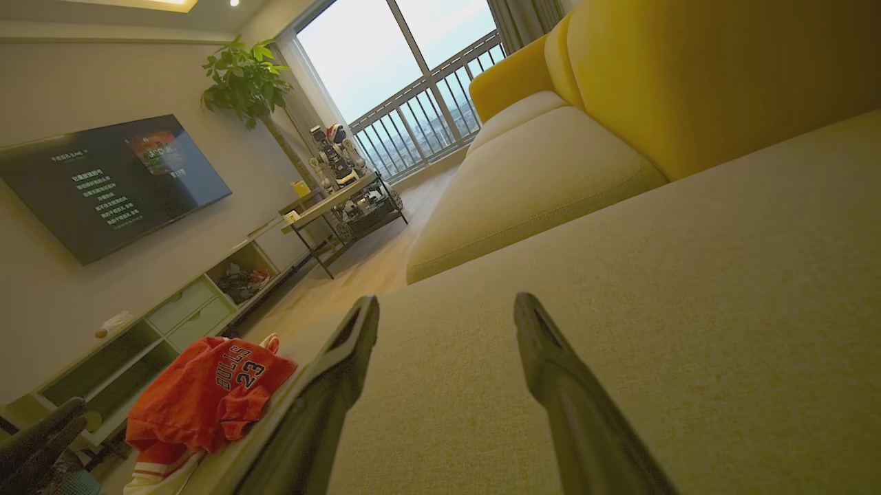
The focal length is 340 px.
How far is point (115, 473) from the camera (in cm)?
148.4
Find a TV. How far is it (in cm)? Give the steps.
Position in the image: (110, 182)
Edges: (88, 129), (141, 237)
Span in the image = √((141 − 88)² + (237 − 129)²) = 120 px
Physical span ≈ 78.3 cm
Depth = focal length × physical span / span in the image = 340 × 78.3 / 120 = 221.8 cm
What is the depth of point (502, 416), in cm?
25.4
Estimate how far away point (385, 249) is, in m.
2.382
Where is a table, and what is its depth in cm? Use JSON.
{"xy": [316, 210], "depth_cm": 231.7}
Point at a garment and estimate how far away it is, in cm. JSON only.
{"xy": [199, 399], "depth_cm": 41.6}
